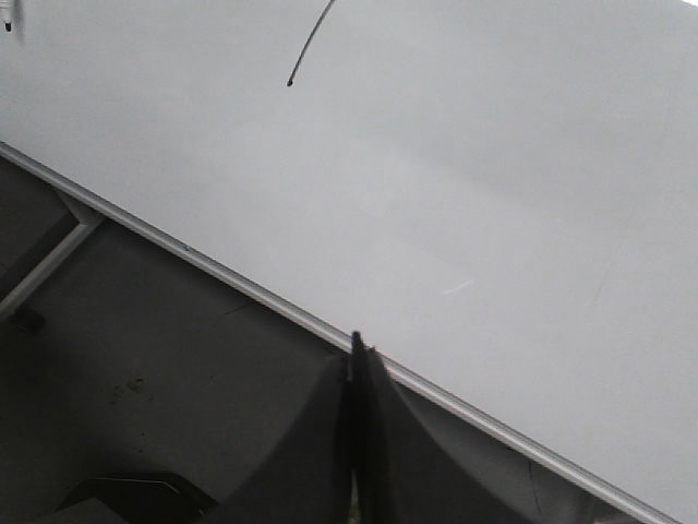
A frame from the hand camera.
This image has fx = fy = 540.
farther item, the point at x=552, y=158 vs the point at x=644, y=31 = The point at x=552, y=158
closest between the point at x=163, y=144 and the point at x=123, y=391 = The point at x=163, y=144
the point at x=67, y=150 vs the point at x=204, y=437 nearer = The point at x=67, y=150
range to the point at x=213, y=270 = 55 centimeters
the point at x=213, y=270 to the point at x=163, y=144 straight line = 13 centimeters
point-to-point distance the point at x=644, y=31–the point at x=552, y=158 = 9 centimeters
